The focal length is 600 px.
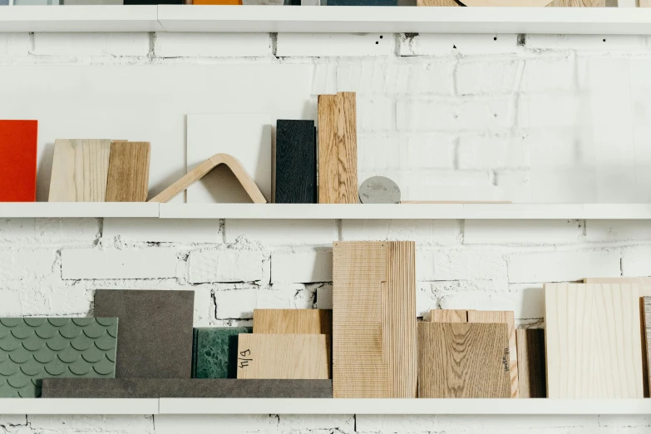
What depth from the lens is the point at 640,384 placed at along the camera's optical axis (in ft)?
4.08

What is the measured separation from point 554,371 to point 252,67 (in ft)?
3.10

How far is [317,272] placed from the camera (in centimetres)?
138

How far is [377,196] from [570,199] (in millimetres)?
448

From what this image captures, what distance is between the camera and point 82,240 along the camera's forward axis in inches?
54.6

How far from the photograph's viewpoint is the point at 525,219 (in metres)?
1.35

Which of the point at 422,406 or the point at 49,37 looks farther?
the point at 49,37

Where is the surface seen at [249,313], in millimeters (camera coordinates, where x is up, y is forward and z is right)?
(-218, 1366, -174)

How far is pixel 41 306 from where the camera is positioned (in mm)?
1366

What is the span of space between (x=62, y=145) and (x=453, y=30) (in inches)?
36.6

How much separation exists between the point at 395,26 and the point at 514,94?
1.06 feet

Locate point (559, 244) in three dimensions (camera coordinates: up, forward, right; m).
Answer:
(-0.06, 1.38, 0.54)

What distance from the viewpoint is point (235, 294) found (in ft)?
4.50

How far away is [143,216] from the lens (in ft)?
4.17

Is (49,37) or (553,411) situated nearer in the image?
(553,411)

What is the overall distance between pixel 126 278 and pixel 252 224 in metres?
0.31

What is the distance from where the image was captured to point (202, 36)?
4.71 feet

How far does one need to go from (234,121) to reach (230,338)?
49cm

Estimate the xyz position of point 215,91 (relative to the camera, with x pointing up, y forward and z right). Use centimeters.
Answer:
(29, 141, -26)

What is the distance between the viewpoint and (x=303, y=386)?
1241 millimetres

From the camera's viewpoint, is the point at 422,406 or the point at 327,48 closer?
the point at 422,406
